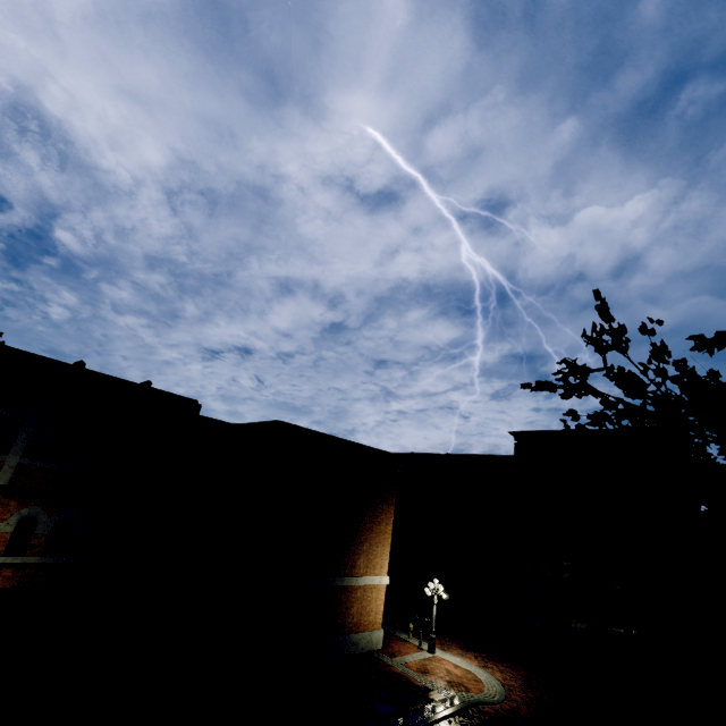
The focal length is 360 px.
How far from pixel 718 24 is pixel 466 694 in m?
131

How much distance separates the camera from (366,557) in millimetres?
20531

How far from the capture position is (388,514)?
22203 mm

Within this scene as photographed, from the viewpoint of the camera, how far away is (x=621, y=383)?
426 centimetres

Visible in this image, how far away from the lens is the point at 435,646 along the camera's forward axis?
20547mm

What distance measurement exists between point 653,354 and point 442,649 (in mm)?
25021

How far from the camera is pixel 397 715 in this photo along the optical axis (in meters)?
13.9

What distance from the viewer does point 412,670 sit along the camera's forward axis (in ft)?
58.5

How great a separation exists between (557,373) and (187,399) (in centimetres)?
3544

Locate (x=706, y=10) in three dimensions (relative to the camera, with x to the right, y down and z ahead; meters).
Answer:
(75.09, -77.08, 79.44)

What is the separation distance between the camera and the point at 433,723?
13.9 meters

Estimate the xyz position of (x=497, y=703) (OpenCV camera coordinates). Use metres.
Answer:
(6.00, 15.22, 16.20)

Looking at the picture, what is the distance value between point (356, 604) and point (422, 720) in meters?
6.39

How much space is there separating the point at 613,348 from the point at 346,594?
65.2ft

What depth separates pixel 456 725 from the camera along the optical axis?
46.2ft

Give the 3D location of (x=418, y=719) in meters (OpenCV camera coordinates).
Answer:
(2.09, 13.55, 13.79)

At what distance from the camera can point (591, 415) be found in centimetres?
394

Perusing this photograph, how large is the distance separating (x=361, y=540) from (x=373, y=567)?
1.88 m
